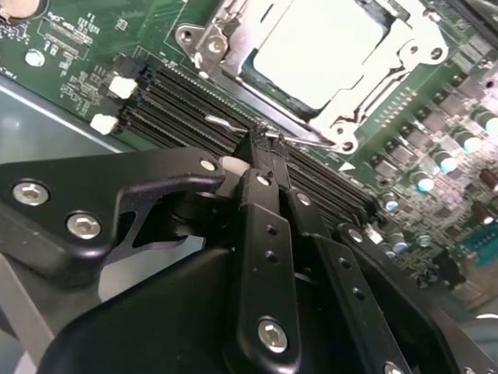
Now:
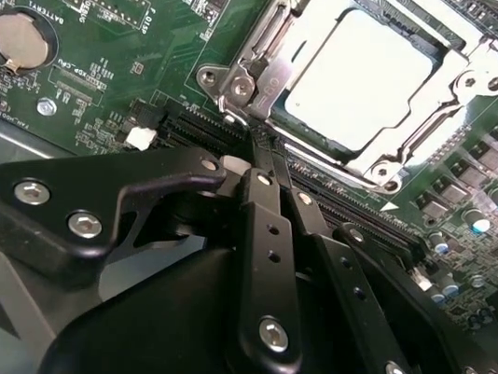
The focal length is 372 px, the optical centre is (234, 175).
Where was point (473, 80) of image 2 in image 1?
[416, 48]
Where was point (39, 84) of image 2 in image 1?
[29, 35]
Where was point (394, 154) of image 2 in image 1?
[351, 116]
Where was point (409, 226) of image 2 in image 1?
[365, 186]
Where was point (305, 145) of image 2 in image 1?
[271, 103]
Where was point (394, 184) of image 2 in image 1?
[351, 144]
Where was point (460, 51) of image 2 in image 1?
[405, 21]
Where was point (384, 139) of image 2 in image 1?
[341, 100]
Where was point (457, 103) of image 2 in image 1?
[403, 68]
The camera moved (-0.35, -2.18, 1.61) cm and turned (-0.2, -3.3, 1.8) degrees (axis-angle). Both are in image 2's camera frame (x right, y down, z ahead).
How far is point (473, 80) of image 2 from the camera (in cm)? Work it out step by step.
Match in image 1: (416, 48)
Lens distortion: small
With the camera's turn undone = (416, 48) rotated by (0.2, 3.3, -1.8) degrees = (439, 36)
Disparity in y = 36 - 80 = -44 px
Pixels from centre = 36 - 175 = -139 px
Depth = (focal length * move down - pixels from centre * move ahead) / disparity = (372 * (-2.18) - (-139) * 1.61) / (-44) = (-810.96 - (-223.79)) / (-44) = -587.17 / (-44) = 13.3 cm
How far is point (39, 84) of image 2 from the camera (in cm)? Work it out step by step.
Match in image 1: (29, 35)
Lens distortion: small
With the camera's turn undone = (29, 35) rotated by (0.2, 3.3, -1.8) degrees = (52, 44)
Disparity in y = 44 - 84 = -40 px
Pixels from centre = 44 - 175 = -131 px
Depth = (focal length * move down - pixels from centre * move ahead) / disparity = (372 * (-2.18) - (-131) * 1.61) / (-40) = (-810.96 - (-210.91)) / (-40) = -600.05 / (-40) = 15.0 cm
